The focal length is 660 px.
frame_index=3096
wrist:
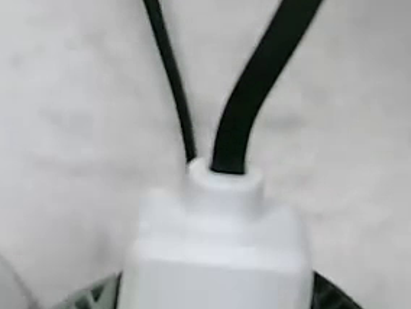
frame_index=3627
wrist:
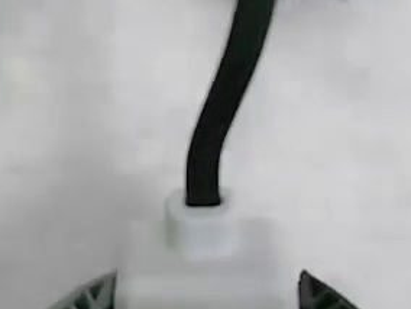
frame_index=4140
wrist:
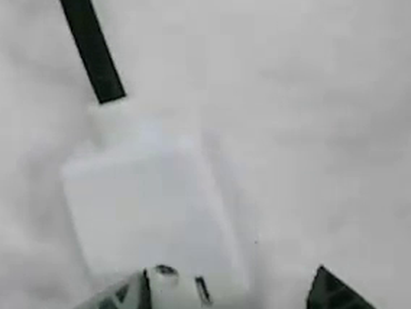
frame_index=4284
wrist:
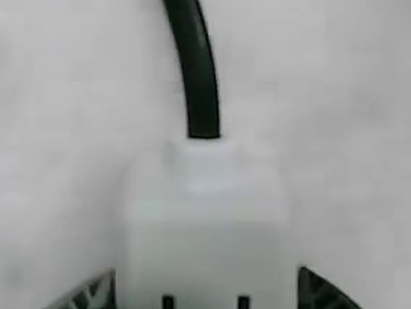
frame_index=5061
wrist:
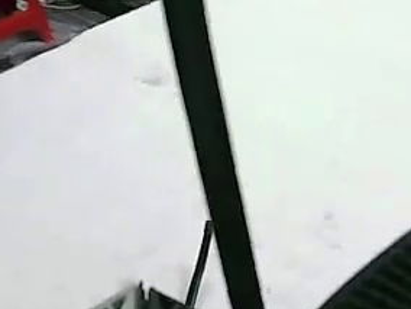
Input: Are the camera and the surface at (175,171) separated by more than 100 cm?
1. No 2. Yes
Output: 1
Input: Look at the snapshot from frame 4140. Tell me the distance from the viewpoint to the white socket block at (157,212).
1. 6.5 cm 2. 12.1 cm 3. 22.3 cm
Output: 2
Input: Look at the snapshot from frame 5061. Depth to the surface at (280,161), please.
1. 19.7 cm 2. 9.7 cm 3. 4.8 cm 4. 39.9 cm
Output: 4
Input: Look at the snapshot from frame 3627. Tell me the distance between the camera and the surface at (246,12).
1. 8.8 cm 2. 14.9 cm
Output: 1
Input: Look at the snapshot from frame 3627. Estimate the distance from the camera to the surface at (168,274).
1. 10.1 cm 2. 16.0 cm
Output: 1
